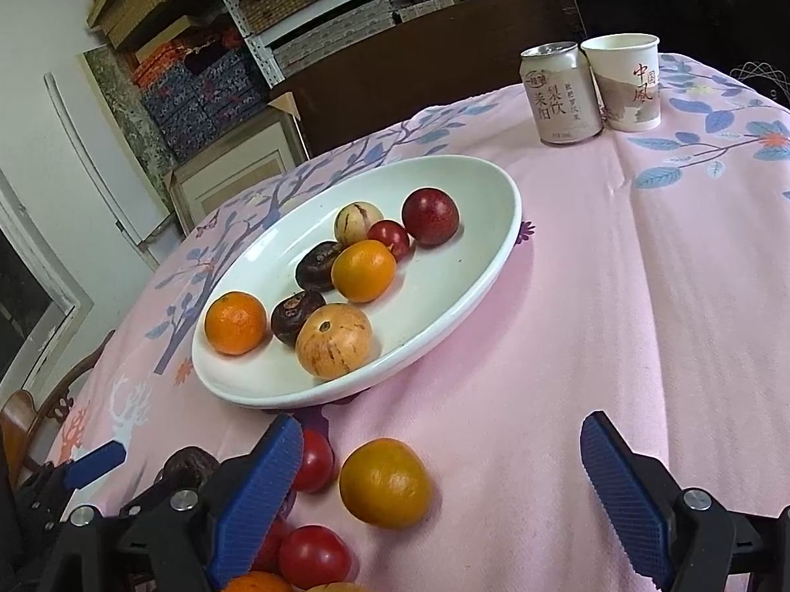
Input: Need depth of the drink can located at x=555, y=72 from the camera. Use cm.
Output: about 29 centimetres
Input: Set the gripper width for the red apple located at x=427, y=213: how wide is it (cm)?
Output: about 4 centimetres
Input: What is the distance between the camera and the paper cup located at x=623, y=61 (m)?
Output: about 0.26 metres
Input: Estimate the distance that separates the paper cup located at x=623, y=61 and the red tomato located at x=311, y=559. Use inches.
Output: about 15 inches
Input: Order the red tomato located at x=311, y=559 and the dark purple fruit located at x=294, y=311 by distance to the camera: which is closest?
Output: the red tomato
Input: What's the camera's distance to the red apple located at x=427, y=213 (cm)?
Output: about 26 centimetres
